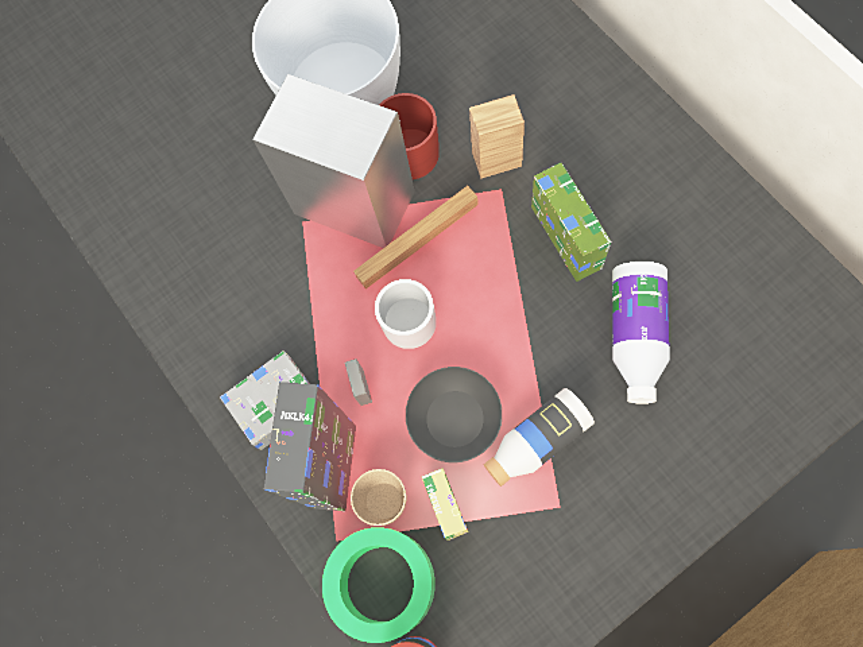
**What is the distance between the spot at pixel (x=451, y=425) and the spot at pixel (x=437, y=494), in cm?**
9.2 cm.

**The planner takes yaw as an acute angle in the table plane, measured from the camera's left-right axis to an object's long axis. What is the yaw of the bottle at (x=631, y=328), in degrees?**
87°.

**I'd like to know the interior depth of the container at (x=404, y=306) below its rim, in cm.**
5.3 cm.

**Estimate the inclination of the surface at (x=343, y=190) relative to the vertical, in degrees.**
0°.

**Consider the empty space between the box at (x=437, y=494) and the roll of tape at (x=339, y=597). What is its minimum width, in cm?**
2.7 cm.

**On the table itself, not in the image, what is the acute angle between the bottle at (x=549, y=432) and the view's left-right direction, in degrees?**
38°.

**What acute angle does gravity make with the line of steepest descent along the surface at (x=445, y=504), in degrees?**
90°.

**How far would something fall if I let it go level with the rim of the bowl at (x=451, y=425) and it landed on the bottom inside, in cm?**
2.9 cm.

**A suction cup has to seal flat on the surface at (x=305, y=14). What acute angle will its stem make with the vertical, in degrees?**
81°.

